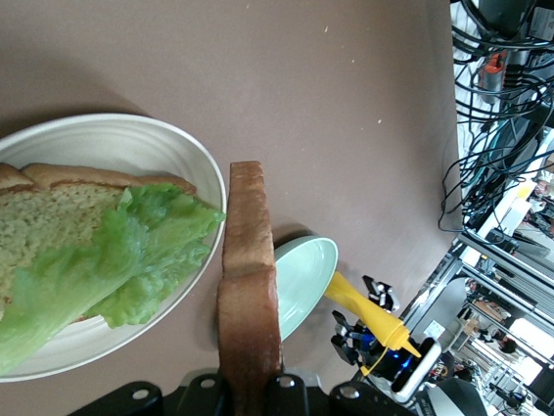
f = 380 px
Q1. Find the distance between the lettuce at pixel x=100, y=264 and the camera.
A1. 8.6 inches

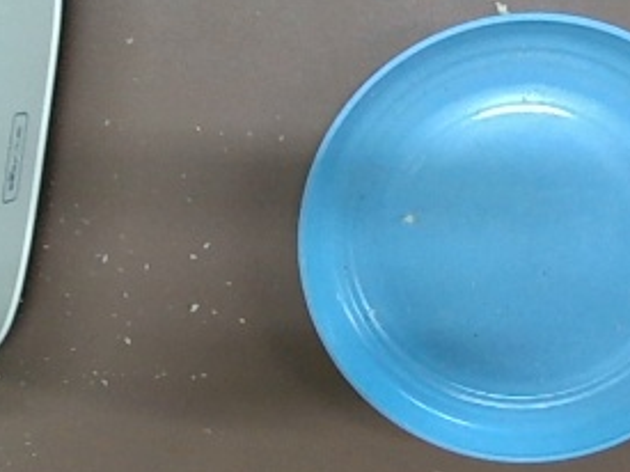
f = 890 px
Q2. Find the distance between the surface at x=24, y=154 and the camera.
A2. 14.9 inches

